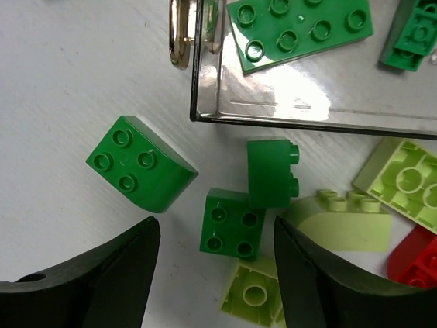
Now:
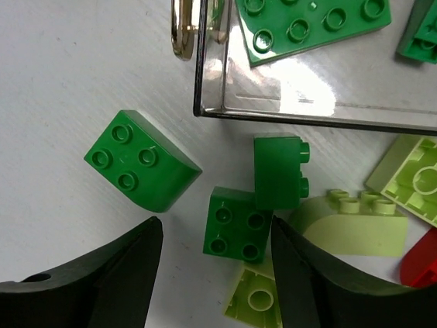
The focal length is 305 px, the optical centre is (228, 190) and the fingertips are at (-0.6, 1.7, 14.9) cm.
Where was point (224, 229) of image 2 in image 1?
[220, 228]
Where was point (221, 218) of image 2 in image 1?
[216, 217]
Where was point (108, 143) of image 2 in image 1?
[109, 146]
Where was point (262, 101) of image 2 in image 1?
[254, 107]
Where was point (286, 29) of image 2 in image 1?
[276, 39]
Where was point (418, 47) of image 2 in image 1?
[399, 56]
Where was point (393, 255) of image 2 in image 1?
[378, 250]
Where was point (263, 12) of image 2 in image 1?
[255, 23]
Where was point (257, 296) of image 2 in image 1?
[251, 292]
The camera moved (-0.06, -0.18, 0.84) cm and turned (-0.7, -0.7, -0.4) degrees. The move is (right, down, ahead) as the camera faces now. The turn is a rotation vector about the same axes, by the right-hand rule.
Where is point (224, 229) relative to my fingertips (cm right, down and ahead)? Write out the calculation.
Same point in image 1: (220, 228)
Lens distortion: small
Corrected for the turn = (220, 228) rotated by (0.7, 0.7, 0.4) degrees = (223, 224)
Disparity in y = 224 - 229 = -5 px, too small to triangulate
Depth by eye: about 14.8 cm
Right of the camera = (x - centre x) * depth / focal length = (224 - 228) * 14.8 / 305 = -0.2 cm
Down from the camera = (y - centre y) * depth / focal length = (229 - 190) * 14.8 / 305 = 1.9 cm
Offset = (right, down, depth) - fingertips = (-0.2, 1.9, 14.8) - (-0.6, 1.7, 14.9) = (0.4, 0.2, -0.1) cm
Between the fingers? yes
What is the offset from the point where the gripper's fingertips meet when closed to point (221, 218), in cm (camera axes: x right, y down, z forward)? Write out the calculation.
Same point in image 1: (216, 217)
Lens distortion: small
Corrected for the turn = (216, 217) rotated by (0.7, 0.7, 0.4) degrees = (220, 213)
Disparity in y = 213 - 218 = -5 px, too small to triangulate
Depth by eye: about 14.8 cm
Right of the camera = (x - centre x) * depth / focal length = (221 - 228) * 14.8 / 305 = -0.3 cm
Down from the camera = (y - centre y) * depth / focal length = (218 - 190) * 14.8 / 305 = 1.4 cm
Offset = (right, down, depth) - fingertips = (-0.3, 1.4, 14.8) - (-0.6, 1.7, 14.9) = (0.3, -0.3, -0.1) cm
Between the fingers? yes
